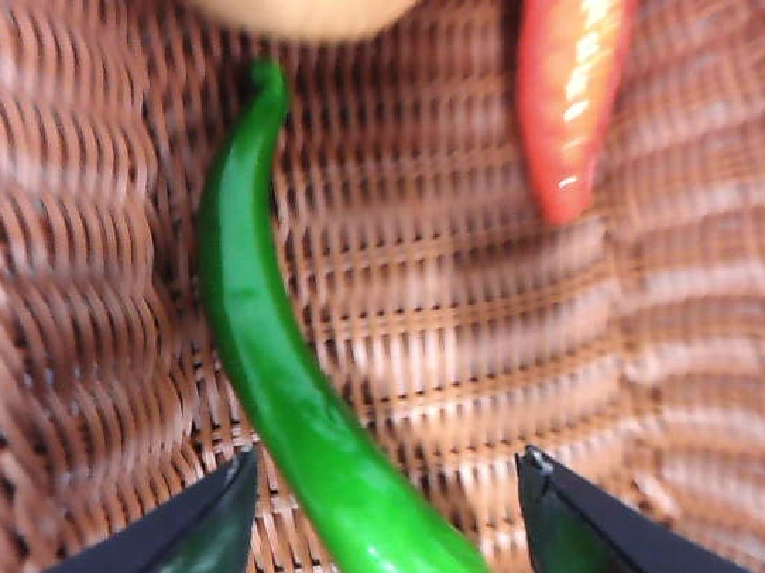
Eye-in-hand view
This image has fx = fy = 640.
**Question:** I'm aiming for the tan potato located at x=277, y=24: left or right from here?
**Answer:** Left

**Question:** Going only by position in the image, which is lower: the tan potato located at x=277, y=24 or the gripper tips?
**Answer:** The gripper tips

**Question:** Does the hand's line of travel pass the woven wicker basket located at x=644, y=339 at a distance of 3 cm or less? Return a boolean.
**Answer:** False

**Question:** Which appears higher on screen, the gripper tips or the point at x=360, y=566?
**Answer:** The gripper tips

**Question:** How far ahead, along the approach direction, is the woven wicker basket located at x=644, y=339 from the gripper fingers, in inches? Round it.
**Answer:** 3 in

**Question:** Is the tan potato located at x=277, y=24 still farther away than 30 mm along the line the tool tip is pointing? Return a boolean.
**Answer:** True

